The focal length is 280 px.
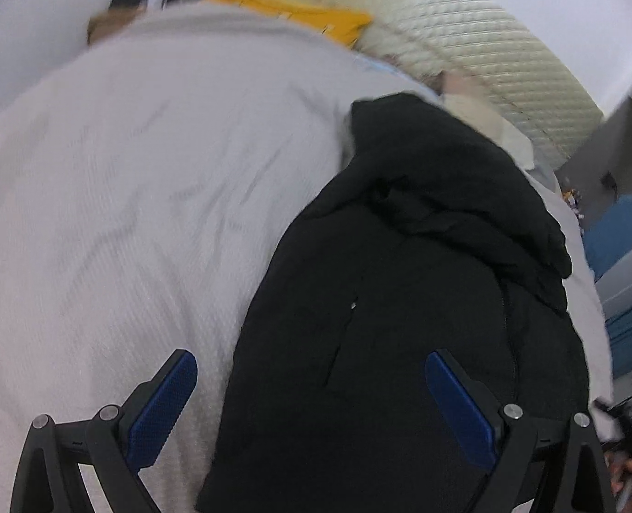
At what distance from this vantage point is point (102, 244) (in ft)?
0.755

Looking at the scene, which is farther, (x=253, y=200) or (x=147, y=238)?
(x=253, y=200)

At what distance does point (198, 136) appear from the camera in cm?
34.5

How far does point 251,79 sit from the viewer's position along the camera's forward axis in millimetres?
460

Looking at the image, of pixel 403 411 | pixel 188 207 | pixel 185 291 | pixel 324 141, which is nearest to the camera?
pixel 403 411

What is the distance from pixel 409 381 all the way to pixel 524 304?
0.782 feet

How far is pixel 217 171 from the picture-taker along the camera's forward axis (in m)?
0.323

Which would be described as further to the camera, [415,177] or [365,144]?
[365,144]

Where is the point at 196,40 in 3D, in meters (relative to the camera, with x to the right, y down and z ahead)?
(-0.295, -0.546, 0.508)

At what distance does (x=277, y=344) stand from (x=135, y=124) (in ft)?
1.228

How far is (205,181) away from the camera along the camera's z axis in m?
0.311

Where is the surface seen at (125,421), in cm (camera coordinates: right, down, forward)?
(-5.6, 4.8, 5.9)

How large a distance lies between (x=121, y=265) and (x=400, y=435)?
296 millimetres

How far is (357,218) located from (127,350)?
0.264 metres

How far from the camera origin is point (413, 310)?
0.261 meters

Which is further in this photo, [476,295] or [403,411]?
[476,295]

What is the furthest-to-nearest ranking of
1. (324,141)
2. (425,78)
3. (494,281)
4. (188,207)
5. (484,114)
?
1. (425,78)
2. (484,114)
3. (324,141)
4. (494,281)
5. (188,207)

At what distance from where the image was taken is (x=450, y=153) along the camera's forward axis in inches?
12.08

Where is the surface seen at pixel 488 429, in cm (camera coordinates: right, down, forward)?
(5.1, 5.0, 5.9)

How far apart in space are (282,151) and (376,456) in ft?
1.226

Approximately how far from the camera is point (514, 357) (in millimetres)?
263

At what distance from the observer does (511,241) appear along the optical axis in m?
0.304

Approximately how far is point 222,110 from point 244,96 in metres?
0.065
